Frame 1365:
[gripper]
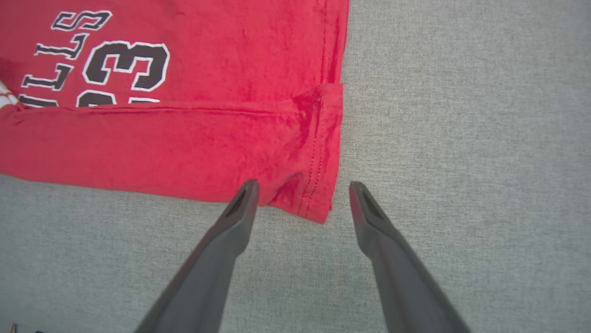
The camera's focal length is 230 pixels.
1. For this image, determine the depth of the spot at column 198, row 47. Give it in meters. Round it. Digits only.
0.18
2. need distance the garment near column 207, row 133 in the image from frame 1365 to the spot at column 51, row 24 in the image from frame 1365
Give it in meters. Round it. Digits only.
0.23
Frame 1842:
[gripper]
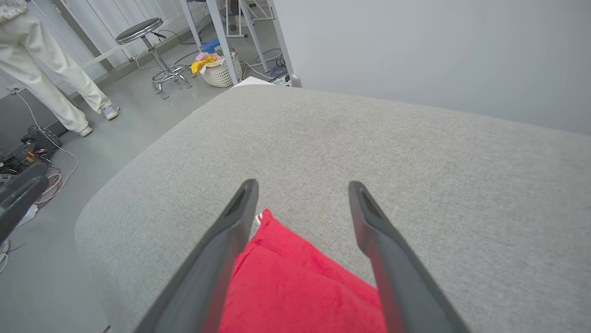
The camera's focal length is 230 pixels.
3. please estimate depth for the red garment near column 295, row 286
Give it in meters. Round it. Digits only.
0.19
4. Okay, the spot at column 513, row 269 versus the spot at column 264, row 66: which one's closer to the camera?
spot at column 513, row 269
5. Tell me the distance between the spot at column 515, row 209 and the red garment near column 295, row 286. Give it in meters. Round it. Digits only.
0.22
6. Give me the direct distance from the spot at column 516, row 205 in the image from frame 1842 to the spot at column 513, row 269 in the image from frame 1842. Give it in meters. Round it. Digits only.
0.07
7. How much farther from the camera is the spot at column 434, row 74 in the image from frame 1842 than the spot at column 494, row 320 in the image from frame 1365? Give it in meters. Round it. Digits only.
0.38
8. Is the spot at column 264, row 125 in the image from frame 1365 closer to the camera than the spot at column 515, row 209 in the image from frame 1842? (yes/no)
Yes
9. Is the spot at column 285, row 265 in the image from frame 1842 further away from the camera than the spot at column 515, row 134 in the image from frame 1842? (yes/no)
No
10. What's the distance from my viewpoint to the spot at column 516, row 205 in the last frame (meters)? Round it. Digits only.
0.21
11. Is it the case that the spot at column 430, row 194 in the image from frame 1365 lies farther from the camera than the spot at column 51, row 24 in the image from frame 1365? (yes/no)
No
